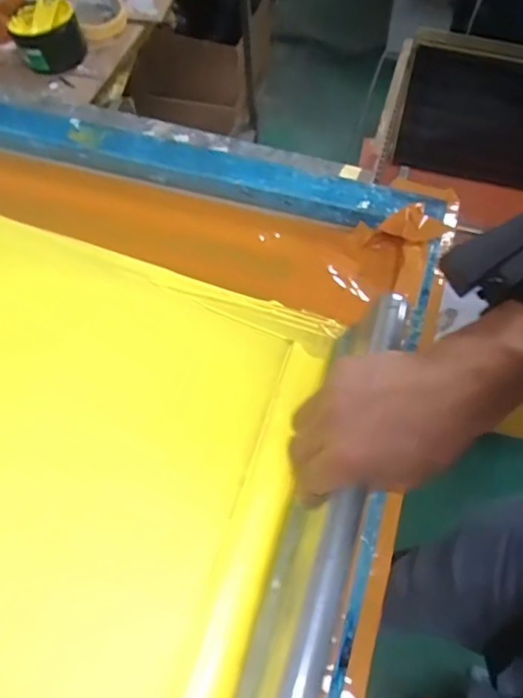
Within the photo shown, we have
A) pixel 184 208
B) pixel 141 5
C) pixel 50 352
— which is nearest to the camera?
pixel 50 352

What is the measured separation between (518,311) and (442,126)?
0.827m

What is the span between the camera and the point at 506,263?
0.324m

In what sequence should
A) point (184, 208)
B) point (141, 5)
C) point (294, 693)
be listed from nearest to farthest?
point (294, 693)
point (184, 208)
point (141, 5)

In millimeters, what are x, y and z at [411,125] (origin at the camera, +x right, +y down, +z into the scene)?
(289, -428, 1047)

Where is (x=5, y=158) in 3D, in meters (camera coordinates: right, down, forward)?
(-0.286, -0.216, 0.656)

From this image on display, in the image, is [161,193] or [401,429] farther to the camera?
[161,193]

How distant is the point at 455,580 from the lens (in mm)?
644

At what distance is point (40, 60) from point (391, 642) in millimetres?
1194

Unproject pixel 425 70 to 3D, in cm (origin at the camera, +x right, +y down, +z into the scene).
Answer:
(27.9, -47.5, 92.4)

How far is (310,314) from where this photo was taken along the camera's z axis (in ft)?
1.823

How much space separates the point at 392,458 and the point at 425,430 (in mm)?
24

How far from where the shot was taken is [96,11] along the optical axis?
84.7 cm

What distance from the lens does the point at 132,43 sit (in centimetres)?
84.7

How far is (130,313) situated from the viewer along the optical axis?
55.6 centimetres

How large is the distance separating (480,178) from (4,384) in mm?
952

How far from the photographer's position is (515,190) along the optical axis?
109.2cm

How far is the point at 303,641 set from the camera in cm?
31.8

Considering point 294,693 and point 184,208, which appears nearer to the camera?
point 294,693

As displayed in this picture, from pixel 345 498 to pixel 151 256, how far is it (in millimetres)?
351

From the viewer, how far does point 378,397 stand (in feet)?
1.069

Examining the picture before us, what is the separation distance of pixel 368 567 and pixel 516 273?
0.237 m

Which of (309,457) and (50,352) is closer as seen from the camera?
(309,457)
